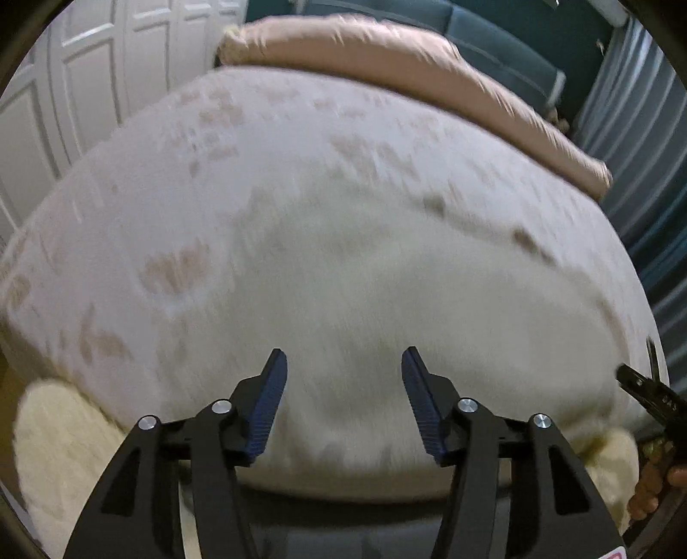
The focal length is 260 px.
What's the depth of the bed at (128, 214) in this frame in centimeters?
20.0

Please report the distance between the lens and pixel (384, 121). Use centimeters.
45.7

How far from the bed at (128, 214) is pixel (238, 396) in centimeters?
24.9

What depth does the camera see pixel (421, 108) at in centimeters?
59.2

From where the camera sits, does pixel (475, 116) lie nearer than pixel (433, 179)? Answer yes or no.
No

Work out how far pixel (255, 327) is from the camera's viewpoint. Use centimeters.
18.1

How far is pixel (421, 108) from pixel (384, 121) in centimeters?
24.9

